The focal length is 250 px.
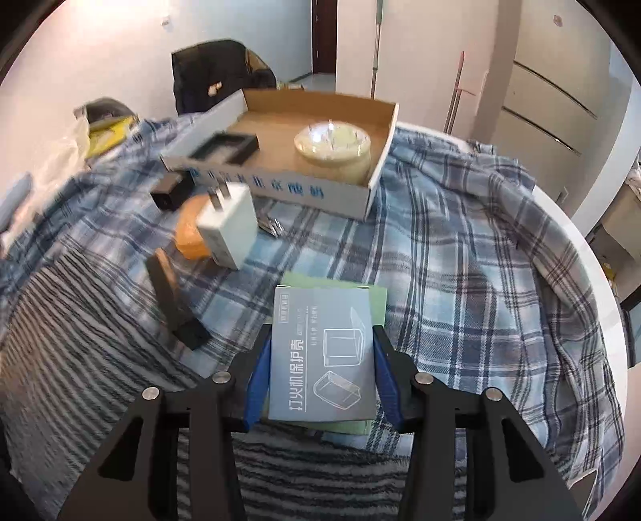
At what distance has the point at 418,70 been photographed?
1027mm

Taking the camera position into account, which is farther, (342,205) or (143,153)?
(143,153)

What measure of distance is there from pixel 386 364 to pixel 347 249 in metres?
0.12

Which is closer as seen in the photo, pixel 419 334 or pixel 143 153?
pixel 419 334

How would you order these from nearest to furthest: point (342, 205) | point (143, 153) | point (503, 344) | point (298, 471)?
point (298, 471)
point (503, 344)
point (342, 205)
point (143, 153)

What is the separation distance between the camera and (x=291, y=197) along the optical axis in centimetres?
21.3

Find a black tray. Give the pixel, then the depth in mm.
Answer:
(224,148), 267 mm

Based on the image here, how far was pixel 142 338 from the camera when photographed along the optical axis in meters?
0.13

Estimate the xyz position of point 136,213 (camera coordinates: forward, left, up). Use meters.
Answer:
(0.220, 0.210, 0.062)

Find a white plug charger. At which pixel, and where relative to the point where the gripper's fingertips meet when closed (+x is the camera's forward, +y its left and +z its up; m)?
(230, 225), offset (0.024, 0.059, 0.064)

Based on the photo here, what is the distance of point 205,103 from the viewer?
1.12 metres

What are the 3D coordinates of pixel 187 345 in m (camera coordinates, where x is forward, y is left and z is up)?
(0.134, 0.083, -0.049)

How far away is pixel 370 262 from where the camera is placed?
18.4 cm

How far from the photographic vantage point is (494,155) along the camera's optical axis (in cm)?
25.8

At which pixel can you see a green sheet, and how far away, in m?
(379, 301), 0.149 m

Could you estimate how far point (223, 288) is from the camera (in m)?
0.17

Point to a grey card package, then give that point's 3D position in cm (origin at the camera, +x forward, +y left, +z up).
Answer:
(323, 357), at (10.3, -0.1, -3.9)

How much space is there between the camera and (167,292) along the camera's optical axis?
0.425 ft

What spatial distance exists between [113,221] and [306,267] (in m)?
0.25

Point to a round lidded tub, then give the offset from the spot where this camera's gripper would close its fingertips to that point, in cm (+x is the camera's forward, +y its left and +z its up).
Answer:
(333,150), offset (5.7, -1.0, 13.2)

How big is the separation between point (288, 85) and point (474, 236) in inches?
137.60

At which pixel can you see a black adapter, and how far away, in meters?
[172,190], 0.204 meters
